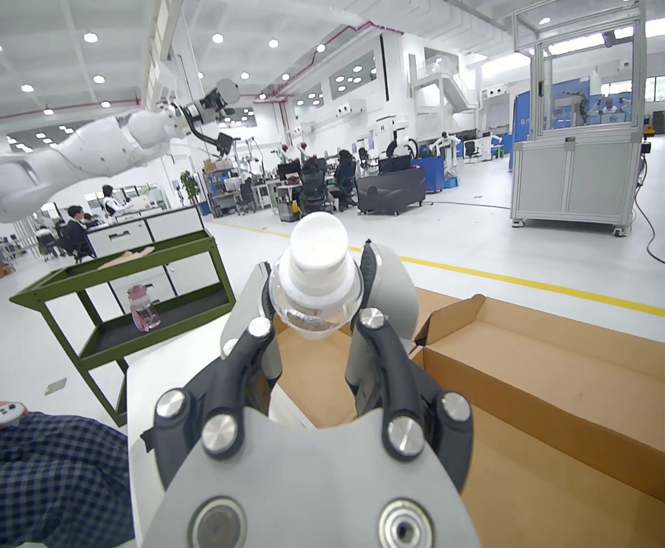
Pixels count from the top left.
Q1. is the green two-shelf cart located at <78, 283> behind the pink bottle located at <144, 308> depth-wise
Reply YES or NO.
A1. NO

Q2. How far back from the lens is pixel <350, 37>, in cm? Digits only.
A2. 516

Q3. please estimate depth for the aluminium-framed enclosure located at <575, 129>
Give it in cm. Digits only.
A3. 175

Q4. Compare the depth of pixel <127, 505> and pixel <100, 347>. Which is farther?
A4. pixel <100, 347>

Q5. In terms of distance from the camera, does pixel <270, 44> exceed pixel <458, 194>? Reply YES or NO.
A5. YES

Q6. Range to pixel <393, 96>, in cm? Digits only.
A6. 546

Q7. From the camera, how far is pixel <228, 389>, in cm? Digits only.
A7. 7

